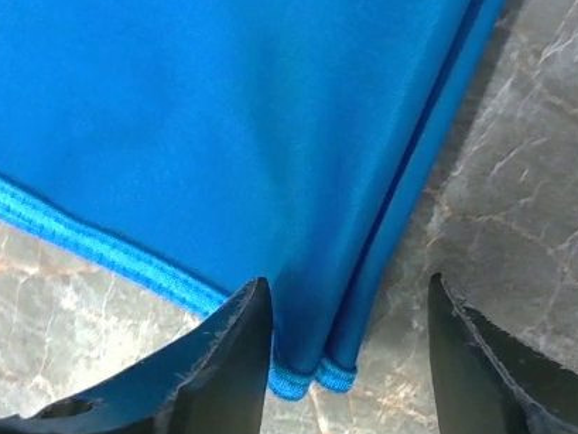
At what distance from the camera does the spot at pixel [85, 239] appear? -> 0.177 meters.
Tell me the distance from the viewpoint to the spot at pixel [202, 47]. -> 0.154 meters.
i need the depth for the spot at pixel [486, 214] -> 0.143 meters.
What is the distance between the camera and the spot at pixel [462, 205]? -> 0.144 meters.
0.065 meters: is the spot at pixel [428, 92] farther than that from the camera? (yes/no) -> Yes.
How much distance separates the camera from the spot at pixel [125, 303]? -> 0.181 meters.
what is distance between the spot at pixel [462, 205] and the spot at pixel [556, 129] -> 0.028 meters.
Not the pixel distance, the real one: how far is the spot at pixel [85, 239] from the spot at pixel [202, 47]? -> 0.064 meters.
